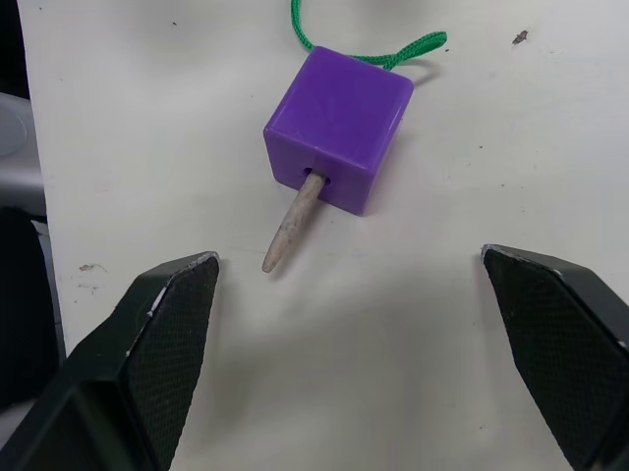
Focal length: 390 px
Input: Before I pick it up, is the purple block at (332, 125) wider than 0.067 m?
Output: No
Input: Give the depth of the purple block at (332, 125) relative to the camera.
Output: The camera is 0.090 m from the purple block at (332, 125).
